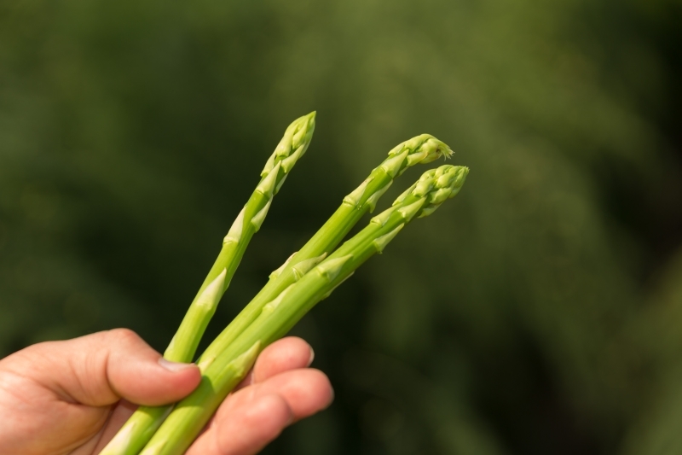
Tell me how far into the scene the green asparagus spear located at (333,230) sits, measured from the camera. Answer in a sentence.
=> Its depth is about 12.9 inches.
